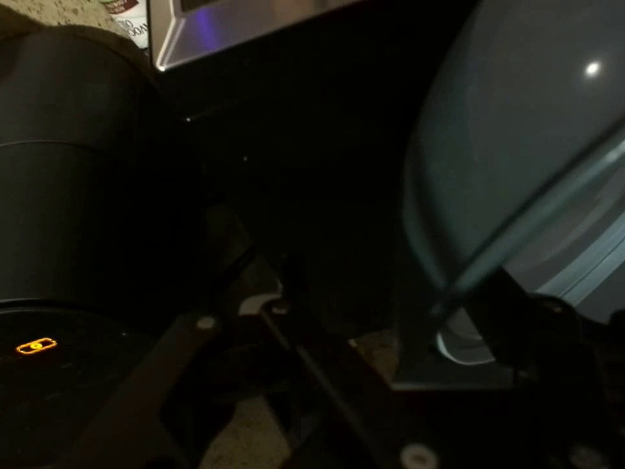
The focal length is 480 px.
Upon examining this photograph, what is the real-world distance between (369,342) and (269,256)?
23.2cm

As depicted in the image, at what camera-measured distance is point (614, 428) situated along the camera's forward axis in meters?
0.08

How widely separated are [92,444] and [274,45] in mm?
150

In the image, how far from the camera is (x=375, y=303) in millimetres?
407

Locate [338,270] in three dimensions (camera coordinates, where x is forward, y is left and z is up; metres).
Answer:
(0.339, -0.019, -0.026)

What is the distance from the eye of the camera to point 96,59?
0.42m

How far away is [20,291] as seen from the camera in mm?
276

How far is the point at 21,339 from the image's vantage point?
0.956 feet

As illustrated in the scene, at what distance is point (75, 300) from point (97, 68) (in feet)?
0.75

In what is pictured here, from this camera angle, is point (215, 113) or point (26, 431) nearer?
point (215, 113)

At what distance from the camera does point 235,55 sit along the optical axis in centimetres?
18.1

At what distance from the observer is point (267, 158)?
22.7 centimetres

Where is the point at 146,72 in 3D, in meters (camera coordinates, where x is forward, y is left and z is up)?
(0.467, 0.163, 0.159)

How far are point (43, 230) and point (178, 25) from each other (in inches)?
7.40

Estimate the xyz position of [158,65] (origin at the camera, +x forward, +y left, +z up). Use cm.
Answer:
(18.0, 5.8, 6.4)

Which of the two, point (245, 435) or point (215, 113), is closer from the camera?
point (215, 113)

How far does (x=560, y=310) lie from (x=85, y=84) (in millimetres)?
398

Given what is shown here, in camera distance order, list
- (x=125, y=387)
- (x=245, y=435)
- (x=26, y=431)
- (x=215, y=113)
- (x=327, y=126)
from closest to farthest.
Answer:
(x=125, y=387)
(x=215, y=113)
(x=327, y=126)
(x=26, y=431)
(x=245, y=435)

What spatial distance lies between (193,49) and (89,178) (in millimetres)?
203

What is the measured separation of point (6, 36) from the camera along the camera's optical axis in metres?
0.43

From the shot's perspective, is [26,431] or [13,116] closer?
[13,116]

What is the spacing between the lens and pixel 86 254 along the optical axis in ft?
1.01

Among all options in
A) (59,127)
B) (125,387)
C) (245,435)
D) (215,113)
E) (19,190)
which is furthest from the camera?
(245,435)
